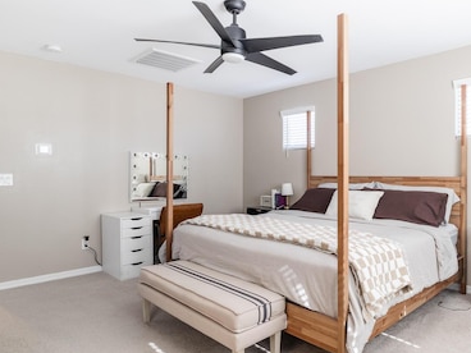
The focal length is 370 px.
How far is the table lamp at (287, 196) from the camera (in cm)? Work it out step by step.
Endpoints: (285, 182), (288, 208)
Real size: about 36.3 cm
Size in the image = sqrt((288 - 285)^2 + (208 - 182)^2) = 26 px
Distance from the camera = focal length * real size / size in the image = 370 * 36.3 / 26 = 516.6 cm
